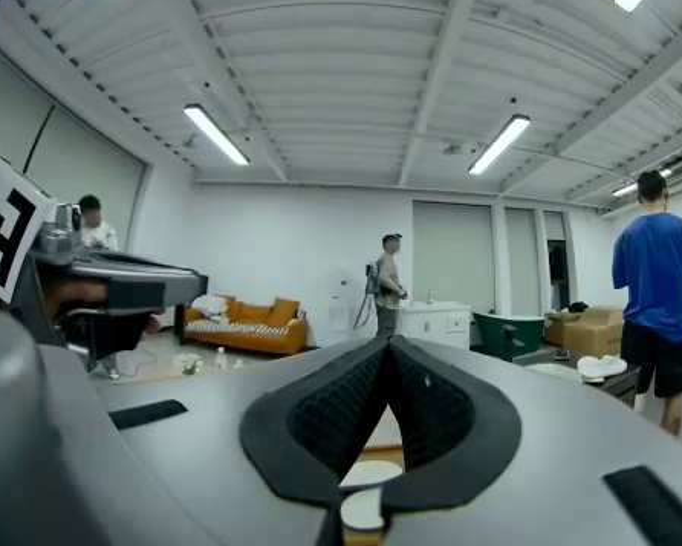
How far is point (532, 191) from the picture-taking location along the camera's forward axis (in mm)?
3034

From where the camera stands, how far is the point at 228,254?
147.69 inches

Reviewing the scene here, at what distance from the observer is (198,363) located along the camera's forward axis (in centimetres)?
130.5

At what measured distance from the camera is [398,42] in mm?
1123

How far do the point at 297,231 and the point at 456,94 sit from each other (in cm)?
290.0

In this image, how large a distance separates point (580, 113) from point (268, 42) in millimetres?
3046

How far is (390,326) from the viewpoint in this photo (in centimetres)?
265.3

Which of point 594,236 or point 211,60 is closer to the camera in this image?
point 211,60

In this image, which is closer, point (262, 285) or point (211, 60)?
point (211, 60)

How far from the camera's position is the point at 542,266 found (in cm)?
321.0

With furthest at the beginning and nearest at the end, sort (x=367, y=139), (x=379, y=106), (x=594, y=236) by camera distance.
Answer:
1. (x=594, y=236)
2. (x=367, y=139)
3. (x=379, y=106)

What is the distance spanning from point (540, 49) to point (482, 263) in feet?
10.461

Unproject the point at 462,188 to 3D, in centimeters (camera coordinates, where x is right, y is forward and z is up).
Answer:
(194.5, 321.2, 132.8)

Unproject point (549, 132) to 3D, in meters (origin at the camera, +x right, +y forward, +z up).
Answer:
(2.324, 1.622, 1.528)

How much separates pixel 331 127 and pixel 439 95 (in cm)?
128.1

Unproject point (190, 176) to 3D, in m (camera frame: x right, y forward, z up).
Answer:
(-2.745, 3.673, 1.564)

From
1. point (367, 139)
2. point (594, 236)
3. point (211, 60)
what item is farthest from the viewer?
point (594, 236)

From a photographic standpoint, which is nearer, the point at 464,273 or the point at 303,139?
the point at 303,139

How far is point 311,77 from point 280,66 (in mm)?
282

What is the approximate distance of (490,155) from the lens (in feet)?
6.216

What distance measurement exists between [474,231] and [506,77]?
2.664m

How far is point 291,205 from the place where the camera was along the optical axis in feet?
12.114

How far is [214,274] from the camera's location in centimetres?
375.3
